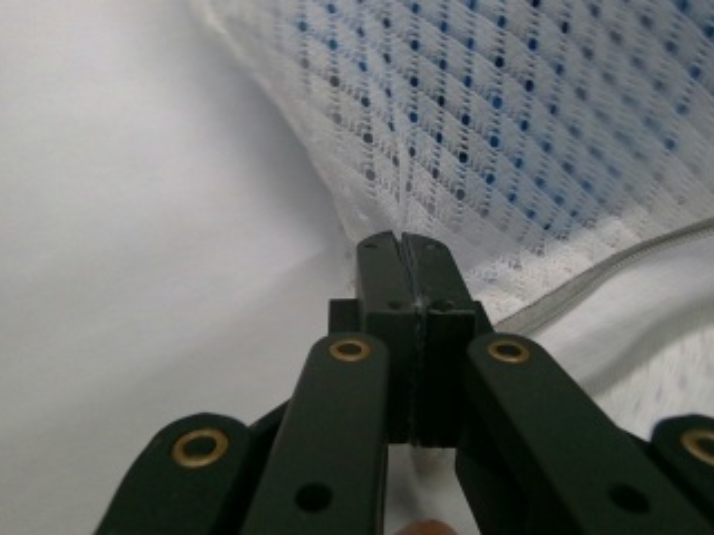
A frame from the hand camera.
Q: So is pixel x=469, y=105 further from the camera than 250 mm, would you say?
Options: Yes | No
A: No
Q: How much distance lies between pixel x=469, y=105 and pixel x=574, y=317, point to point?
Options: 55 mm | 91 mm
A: 55 mm
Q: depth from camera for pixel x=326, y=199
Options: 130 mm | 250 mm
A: 130 mm
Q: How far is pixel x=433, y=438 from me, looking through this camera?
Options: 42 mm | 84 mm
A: 84 mm
